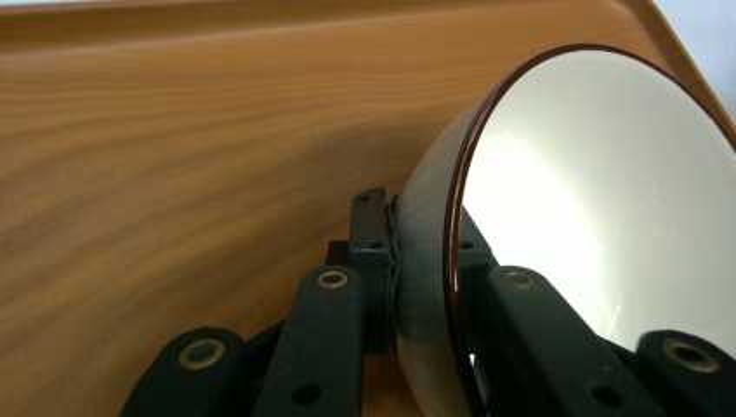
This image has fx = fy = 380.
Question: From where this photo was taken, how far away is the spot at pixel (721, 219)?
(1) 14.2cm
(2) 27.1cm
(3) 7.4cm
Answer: 1

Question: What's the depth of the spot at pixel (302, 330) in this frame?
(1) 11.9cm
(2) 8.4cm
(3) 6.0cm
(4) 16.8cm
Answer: 3

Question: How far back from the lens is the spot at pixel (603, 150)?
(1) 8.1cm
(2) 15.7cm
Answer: 2

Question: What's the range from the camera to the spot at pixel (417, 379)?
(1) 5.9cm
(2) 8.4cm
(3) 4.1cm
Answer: 2

